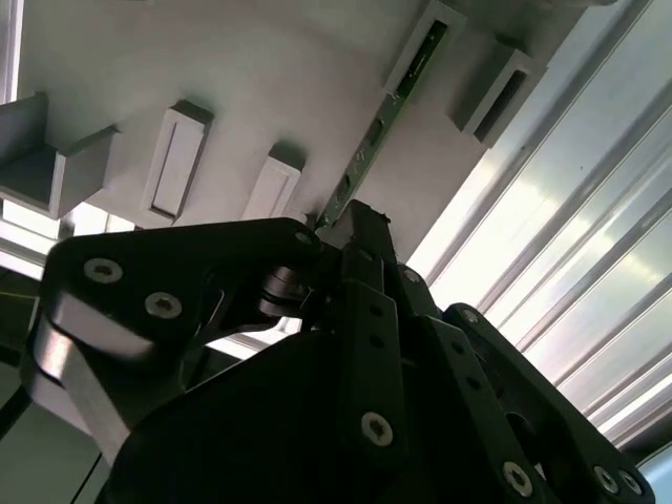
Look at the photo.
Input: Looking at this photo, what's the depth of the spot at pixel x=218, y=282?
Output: about 9.5 cm
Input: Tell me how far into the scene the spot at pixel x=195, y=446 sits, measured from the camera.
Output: about 5.8 cm
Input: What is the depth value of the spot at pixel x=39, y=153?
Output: about 19.9 cm
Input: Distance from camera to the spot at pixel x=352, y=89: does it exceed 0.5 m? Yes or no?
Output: no
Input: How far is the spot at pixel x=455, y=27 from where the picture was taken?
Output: about 14.8 cm
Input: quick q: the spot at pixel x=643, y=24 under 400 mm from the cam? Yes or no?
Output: yes
